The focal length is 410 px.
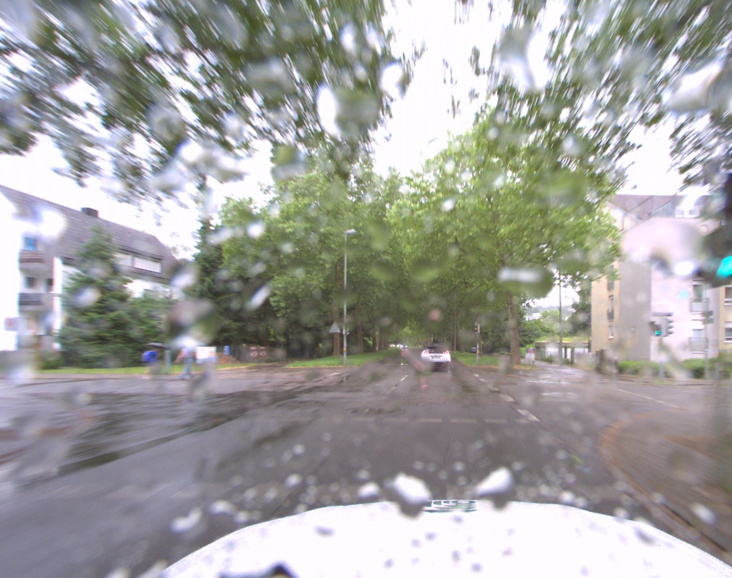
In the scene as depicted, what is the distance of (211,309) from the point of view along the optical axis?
3834 centimetres

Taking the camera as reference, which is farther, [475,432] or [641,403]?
[641,403]

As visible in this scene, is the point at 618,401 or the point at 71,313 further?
the point at 71,313

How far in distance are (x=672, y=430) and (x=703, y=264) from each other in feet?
13.5

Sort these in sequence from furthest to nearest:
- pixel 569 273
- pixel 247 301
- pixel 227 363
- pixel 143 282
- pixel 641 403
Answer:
pixel 247 301 > pixel 143 282 > pixel 227 363 > pixel 569 273 > pixel 641 403

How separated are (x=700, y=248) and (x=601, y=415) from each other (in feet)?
19.2

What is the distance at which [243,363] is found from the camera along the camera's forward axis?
36.5 m

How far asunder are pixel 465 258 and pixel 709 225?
98.8ft

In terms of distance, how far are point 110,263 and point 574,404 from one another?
102 feet

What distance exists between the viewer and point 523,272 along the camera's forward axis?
91.1 ft

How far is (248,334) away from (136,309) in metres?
12.5

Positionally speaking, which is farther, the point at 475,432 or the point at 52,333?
the point at 52,333

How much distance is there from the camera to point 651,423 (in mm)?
7380

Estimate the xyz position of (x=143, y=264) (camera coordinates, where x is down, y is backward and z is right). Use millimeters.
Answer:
(-1739, -39431, -18222)

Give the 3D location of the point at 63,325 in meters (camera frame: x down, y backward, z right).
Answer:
(2.75, -31.85, -19.88)

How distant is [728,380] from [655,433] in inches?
133

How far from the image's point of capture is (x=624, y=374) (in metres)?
21.0

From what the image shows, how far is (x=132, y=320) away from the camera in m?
31.7

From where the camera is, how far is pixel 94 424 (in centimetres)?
915

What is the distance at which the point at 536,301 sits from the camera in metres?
31.8

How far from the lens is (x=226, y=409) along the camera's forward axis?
33.7 feet

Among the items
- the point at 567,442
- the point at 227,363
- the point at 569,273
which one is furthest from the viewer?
the point at 227,363

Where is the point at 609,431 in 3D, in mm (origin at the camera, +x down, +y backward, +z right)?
(2612, -6855, 4581)
